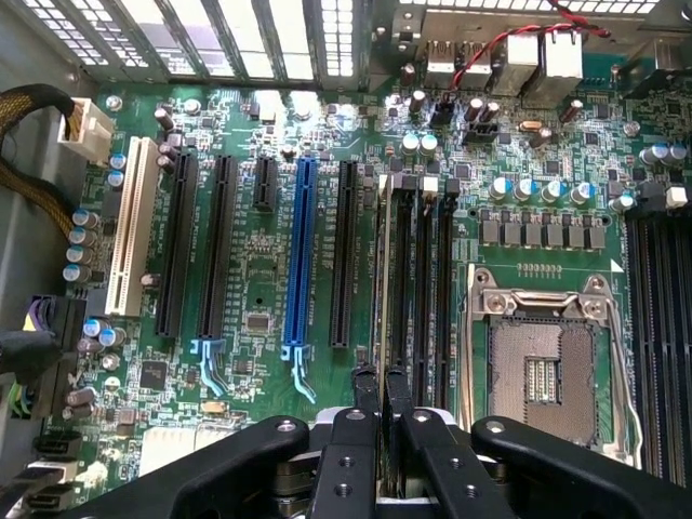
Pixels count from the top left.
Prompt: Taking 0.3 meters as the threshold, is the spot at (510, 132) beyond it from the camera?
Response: No

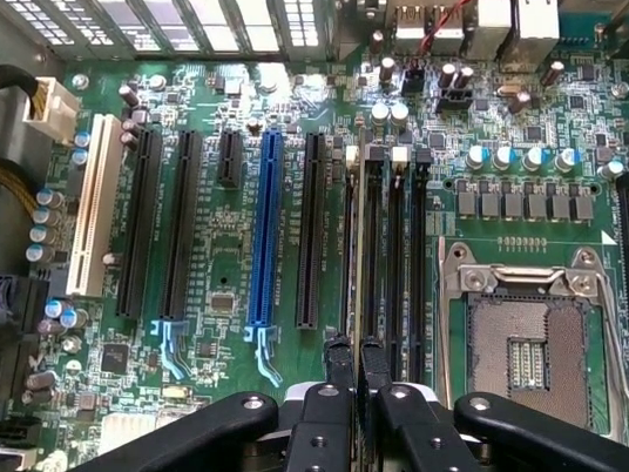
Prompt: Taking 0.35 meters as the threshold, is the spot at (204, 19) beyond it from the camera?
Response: No

